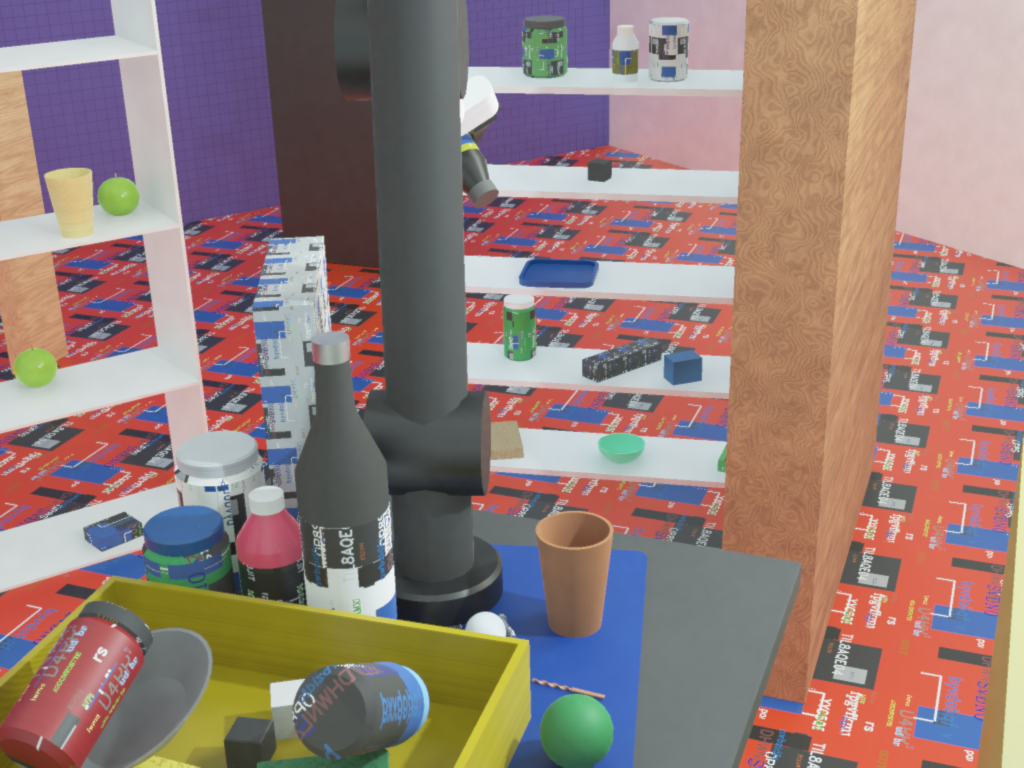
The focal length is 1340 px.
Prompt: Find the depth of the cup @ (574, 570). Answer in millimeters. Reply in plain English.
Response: The cup @ (574, 570) is at a depth of 1164 millimetres.

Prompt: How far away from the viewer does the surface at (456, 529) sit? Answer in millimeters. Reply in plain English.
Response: Relative to the camera, the surface at (456, 529) sits at a depth of 1214 millimetres.

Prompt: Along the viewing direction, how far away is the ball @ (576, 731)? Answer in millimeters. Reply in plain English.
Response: Looking through the camera, the ball @ (576, 731) is about 1007 millimetres away.

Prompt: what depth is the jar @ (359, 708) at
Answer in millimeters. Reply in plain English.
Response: The jar @ (359, 708) appears at a camera distance of 933 millimetres.

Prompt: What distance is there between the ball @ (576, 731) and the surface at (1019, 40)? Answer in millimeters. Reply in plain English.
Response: The distance of the ball @ (576, 731) from the surface at (1019, 40) is about 3389 millimetres.

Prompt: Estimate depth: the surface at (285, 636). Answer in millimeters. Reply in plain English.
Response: The surface at (285, 636) has a depth from the camera of 1133 millimetres.

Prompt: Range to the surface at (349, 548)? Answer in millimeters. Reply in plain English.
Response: The range from the camera to the surface at (349, 548) is 1096 millimetres.

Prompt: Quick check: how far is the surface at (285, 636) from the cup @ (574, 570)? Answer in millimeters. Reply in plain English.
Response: The surface at (285, 636) and the cup @ (574, 570) sit about 253 millimetres from each other.

